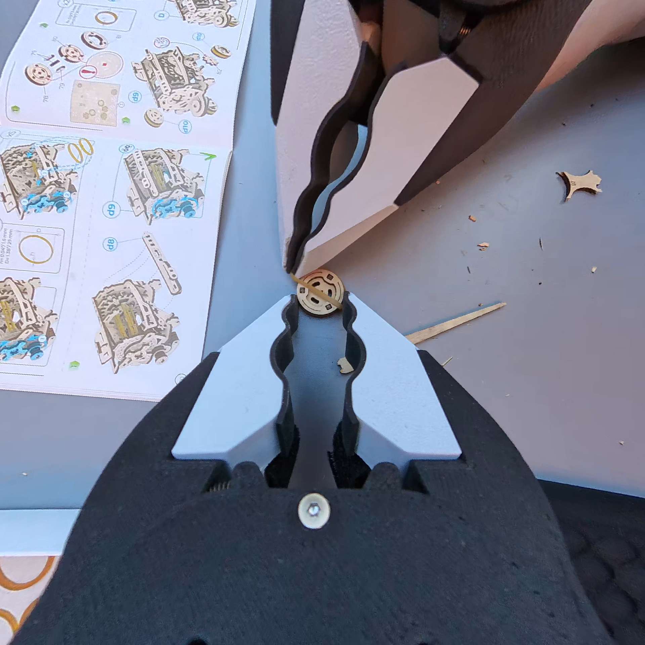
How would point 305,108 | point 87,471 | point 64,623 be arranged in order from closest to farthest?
point 64,623, point 305,108, point 87,471

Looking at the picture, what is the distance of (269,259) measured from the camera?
159 mm

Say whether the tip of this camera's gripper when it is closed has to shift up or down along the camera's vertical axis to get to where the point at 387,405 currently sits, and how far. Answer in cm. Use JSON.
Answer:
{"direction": "down", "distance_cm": 3.7}

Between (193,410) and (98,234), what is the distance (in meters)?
0.143

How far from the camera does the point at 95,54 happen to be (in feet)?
0.565

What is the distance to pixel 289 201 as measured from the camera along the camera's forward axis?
0.120 metres

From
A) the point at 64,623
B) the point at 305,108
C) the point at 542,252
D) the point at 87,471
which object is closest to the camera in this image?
the point at 64,623

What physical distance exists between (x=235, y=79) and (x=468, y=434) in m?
0.233

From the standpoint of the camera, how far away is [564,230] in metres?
0.170

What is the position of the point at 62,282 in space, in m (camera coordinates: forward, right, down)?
(0.151, -0.145, -0.023)

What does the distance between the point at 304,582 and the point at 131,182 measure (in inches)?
7.90

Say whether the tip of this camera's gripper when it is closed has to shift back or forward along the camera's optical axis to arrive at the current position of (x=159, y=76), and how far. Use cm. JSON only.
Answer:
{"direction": "forward", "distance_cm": 1.9}

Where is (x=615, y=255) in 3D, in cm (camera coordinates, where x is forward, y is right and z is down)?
(16.8, 18.2, -4.2)

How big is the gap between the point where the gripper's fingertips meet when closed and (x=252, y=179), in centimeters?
8.7

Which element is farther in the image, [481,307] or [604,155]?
[604,155]

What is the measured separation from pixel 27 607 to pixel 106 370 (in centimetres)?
11.0

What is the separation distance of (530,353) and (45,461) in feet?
0.871

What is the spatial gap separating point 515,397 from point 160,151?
9.97 inches

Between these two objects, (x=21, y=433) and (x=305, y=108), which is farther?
(x=21, y=433)

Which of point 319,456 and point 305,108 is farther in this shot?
point 319,456

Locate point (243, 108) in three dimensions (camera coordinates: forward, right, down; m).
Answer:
(0.175, -0.051, -0.139)

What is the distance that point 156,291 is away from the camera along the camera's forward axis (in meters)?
0.152

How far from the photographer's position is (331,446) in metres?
0.143

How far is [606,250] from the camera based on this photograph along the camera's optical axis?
16.8 cm

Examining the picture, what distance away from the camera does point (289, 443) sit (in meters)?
0.134

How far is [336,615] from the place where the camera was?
0.039 metres

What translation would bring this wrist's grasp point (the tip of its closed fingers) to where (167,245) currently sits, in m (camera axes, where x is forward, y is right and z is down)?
(0.003, -0.088, -0.030)
